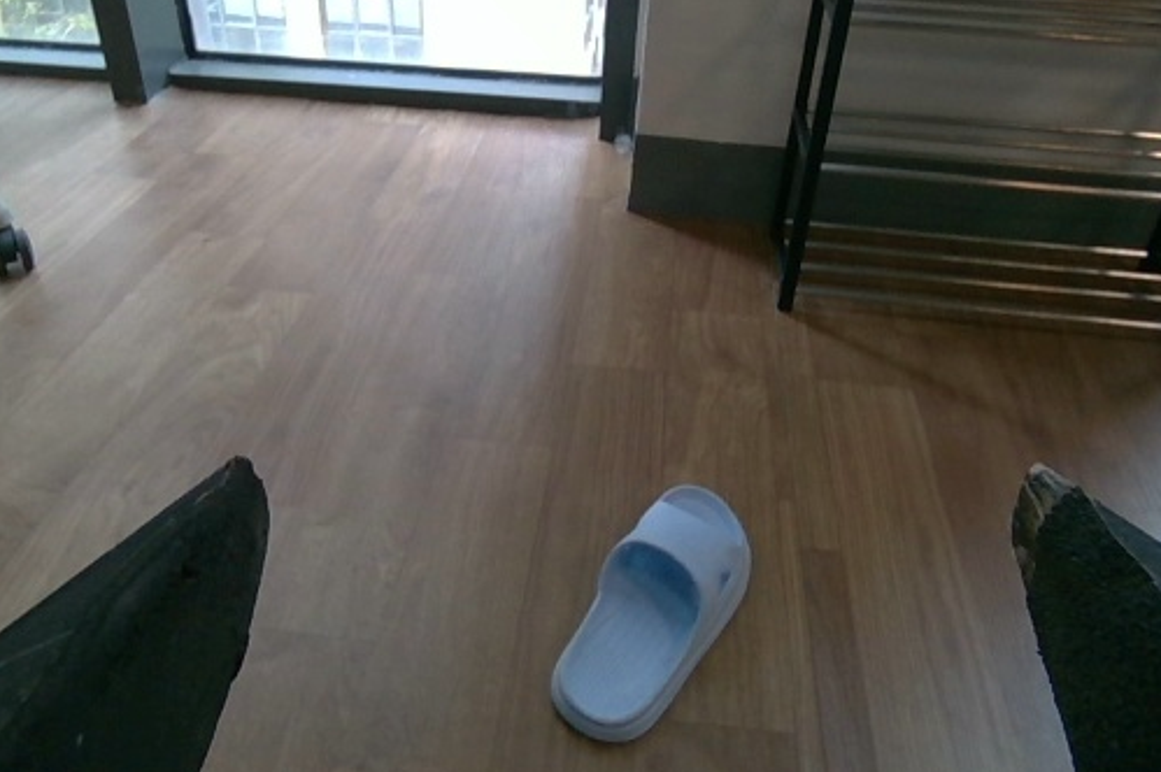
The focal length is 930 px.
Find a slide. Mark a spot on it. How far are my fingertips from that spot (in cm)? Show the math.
Where the fingertips would meet: at (631, 491), depth ~ 10.2 cm
Slide: at (657, 610), depth ~ 66.5 cm
Ahead = object depth - fingertip depth = 66.5 - 10.2 = 56.3 cm
Right of the fingertips ~ 6.8 cm
Down from the fingertips ~ 20.5 cm
Total distance = sqrt(ahead**2 + right**2 + down**2) = sqrt(56.3**2 + 6.8**2 + 20.5**2) = 60.3 cm
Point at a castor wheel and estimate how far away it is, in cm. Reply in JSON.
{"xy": [8, 252], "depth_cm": 109.2}
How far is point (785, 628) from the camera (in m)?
0.677
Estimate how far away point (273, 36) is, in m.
1.679
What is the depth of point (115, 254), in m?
1.145
